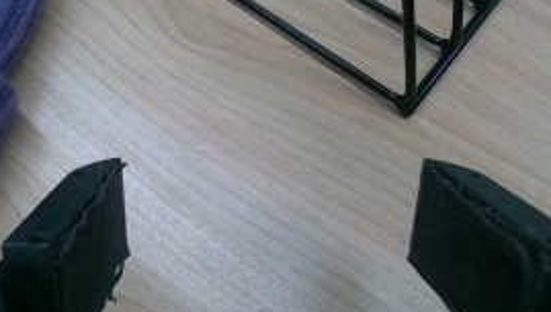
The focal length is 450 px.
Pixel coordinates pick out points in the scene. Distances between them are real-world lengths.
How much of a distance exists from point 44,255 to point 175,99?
9.8 centimetres

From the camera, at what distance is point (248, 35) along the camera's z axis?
6.61 inches

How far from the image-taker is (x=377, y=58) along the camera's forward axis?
170 mm

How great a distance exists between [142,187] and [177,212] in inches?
0.54

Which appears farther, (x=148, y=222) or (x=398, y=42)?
(x=398, y=42)

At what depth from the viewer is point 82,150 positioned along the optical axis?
139 millimetres

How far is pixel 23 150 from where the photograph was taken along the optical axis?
136mm

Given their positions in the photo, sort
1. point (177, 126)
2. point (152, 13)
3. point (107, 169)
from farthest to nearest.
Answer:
point (152, 13) > point (177, 126) > point (107, 169)

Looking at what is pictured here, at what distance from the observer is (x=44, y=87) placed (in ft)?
0.484

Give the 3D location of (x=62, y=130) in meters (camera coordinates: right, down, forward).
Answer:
(-0.071, -0.009, 0.141)

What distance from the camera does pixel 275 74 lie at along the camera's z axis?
0.530 feet

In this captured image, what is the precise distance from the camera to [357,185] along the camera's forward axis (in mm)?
146

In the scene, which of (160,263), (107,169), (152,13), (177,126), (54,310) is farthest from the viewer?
(152,13)

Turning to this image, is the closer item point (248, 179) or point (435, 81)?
point (248, 179)

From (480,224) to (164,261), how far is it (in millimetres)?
85

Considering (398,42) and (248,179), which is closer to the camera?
(248,179)

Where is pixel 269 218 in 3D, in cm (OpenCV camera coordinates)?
(-0.2, 1.9, 13.7)

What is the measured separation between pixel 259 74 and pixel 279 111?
1.7 cm

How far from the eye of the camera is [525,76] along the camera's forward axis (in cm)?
17.5

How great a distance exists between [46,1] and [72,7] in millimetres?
11

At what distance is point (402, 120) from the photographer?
0.160m

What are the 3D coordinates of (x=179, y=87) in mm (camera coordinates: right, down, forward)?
(-34, -24, 154)

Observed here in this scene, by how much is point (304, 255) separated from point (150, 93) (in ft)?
0.247
